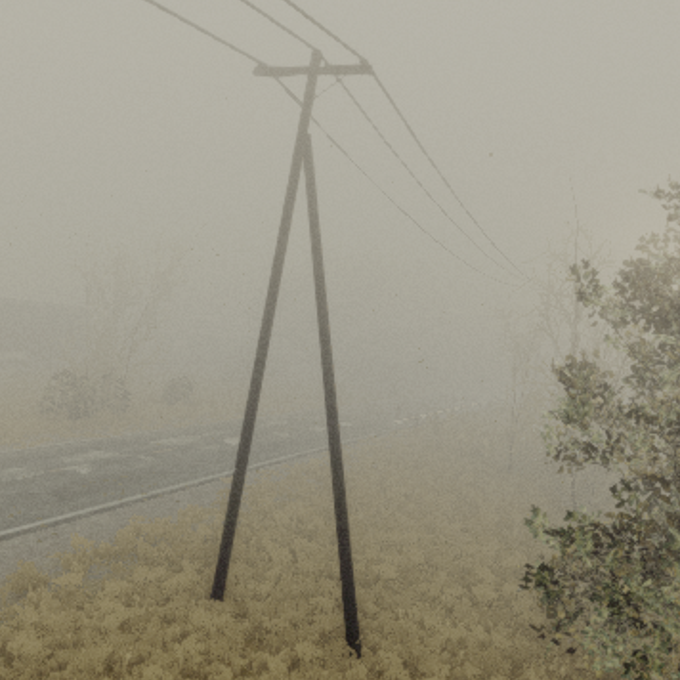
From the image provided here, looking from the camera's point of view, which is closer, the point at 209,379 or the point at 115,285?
the point at 115,285

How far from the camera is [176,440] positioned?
29232mm

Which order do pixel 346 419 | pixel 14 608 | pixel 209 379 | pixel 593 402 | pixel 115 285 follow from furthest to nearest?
pixel 209 379
pixel 346 419
pixel 115 285
pixel 14 608
pixel 593 402

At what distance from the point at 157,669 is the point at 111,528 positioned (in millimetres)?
7871

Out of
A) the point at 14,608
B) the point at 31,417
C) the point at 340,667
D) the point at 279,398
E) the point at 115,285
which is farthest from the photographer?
the point at 279,398

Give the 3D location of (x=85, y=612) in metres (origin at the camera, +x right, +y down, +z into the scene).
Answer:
(-5.23, 5.65, 12.49)

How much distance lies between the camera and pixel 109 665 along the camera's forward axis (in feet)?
36.6

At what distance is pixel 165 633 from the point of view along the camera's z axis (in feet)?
38.4

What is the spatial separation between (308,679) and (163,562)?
233 inches

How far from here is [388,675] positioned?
11319 mm

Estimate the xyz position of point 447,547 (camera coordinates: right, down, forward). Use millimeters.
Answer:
(3312, 6404, 18358)

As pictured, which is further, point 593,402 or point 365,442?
point 365,442

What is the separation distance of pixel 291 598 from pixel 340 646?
2.99 meters

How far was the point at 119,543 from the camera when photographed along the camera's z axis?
51.6 feet

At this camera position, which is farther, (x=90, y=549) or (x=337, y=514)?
(x=90, y=549)

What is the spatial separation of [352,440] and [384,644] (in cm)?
2337

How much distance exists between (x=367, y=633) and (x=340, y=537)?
298cm

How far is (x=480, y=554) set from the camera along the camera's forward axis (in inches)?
716

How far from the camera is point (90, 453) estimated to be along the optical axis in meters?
24.7

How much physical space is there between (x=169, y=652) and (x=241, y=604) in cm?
244
